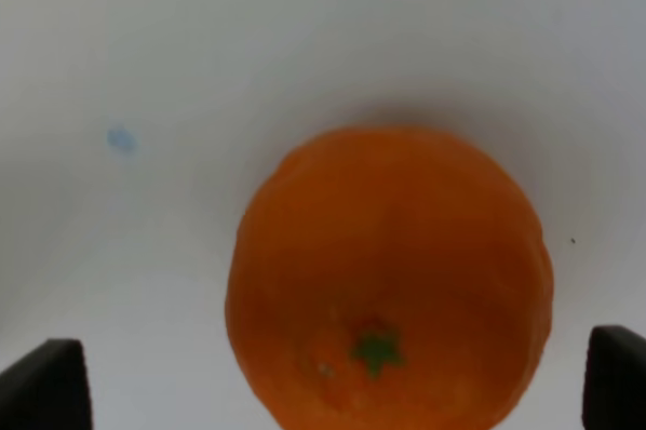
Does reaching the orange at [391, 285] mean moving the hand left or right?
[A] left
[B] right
[B]
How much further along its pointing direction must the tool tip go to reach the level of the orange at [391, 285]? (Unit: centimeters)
1.5 centimeters
